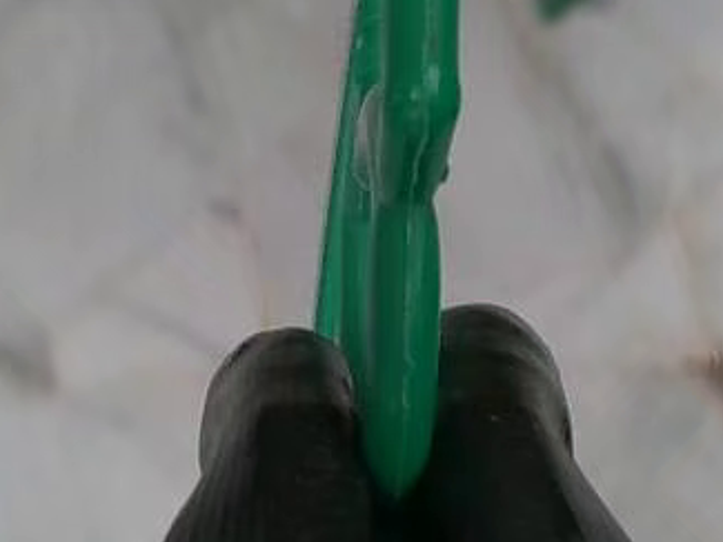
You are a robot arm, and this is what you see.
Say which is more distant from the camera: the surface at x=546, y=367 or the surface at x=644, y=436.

the surface at x=644, y=436

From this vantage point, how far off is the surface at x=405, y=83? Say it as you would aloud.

six centimetres

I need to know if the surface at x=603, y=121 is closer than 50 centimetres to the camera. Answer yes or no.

no

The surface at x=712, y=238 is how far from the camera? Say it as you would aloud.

eighty-two centimetres

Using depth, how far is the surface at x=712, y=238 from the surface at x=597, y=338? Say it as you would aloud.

fifteen centimetres

